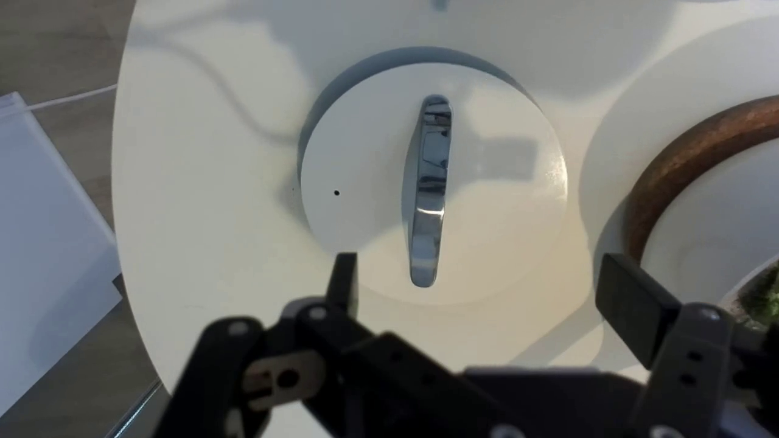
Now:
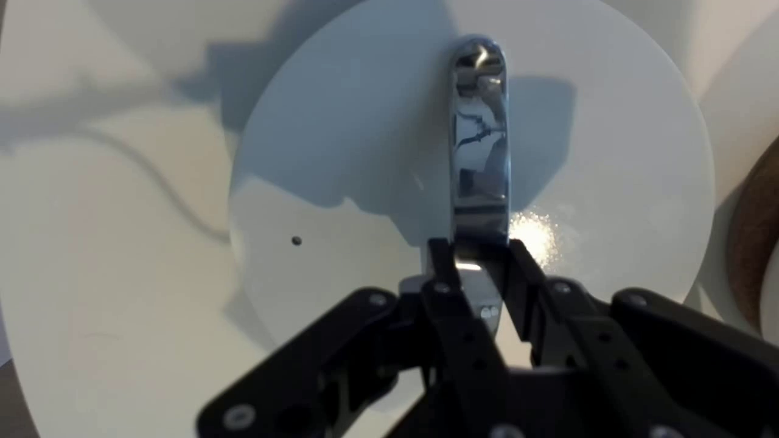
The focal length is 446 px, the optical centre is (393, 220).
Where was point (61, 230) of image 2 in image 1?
[158, 239]
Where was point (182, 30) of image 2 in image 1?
[226, 109]
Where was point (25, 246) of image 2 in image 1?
[137, 249]
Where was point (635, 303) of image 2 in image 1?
on the gripper
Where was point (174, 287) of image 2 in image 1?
[236, 273]
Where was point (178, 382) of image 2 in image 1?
hidden
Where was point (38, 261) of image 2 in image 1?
[145, 259]
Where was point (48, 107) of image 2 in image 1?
[144, 161]
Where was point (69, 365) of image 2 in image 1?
[171, 325]
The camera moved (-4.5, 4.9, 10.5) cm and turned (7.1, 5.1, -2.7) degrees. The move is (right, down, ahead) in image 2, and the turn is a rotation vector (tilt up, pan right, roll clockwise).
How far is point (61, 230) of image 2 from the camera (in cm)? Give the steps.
In image 1: (158, 239)
Lens distortion: small
With the camera's turn undone = (158, 239) rotated by (-7.1, -5.1, 2.7) degrees = (99, 285)
Shift in y = 285 - 230 = 55 px
Pixels from centre = 285 - 220 = 65 px
Depth = (focal length * move down - pixels from centre * move ahead) / shift = (446 * 4.9 - 65 * 10.5) / 55 = (2185.4 - 682.5) / 55 = 1502.9 / 55 = 27.3 cm
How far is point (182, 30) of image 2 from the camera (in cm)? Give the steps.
In image 1: (226, 109)
Lens distortion: small
With the camera's turn undone = (226, 109) rotated by (-7.1, -5.1, 2.7) degrees = (188, 155)
Shift in y = 155 - 30 = 125 px
Pixels from centre = 155 - 220 = -65 px
Depth = (focal length * move down - pixels from centre * move ahead) / shift = (446 * 4.9 - (-65) * 10.5) / 125 = (2185.4 - (-682.5)) / 125 = 2867.9 / 125 = 22.9 cm
